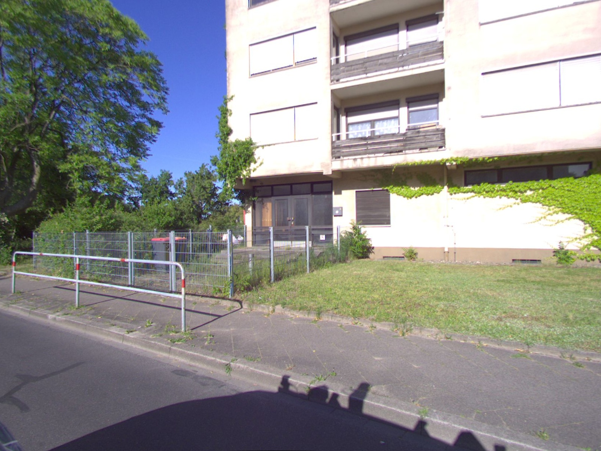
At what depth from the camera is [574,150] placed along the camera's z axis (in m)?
11.2

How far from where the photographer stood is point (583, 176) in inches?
547

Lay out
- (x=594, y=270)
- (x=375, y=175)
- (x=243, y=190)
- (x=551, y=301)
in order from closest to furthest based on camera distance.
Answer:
(x=551, y=301) → (x=594, y=270) → (x=375, y=175) → (x=243, y=190)

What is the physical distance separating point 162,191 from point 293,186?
39115mm

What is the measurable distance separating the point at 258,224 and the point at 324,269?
719cm

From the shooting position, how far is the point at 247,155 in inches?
591

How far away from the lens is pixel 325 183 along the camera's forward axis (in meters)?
15.5

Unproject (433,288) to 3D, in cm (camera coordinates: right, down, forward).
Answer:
(270, 124, 784)

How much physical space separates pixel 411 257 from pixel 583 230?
5051 mm

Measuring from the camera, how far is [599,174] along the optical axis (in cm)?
1182

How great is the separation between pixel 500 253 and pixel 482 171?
2.75 m

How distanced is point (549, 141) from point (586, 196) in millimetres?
2227

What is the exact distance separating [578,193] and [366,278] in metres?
7.70

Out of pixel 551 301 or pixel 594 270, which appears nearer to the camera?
pixel 551 301

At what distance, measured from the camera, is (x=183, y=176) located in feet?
159

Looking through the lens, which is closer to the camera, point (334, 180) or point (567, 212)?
point (567, 212)

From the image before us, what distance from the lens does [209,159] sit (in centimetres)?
1573

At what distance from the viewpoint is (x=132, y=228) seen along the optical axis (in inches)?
448

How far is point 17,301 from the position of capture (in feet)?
24.5

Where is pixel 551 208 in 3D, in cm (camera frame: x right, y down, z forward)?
(790, -53, 1235)

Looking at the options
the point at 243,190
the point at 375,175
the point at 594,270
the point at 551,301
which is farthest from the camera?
the point at 243,190

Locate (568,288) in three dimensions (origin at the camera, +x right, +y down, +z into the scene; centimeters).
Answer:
(516, 118, 758)

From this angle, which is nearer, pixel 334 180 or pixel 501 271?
pixel 501 271
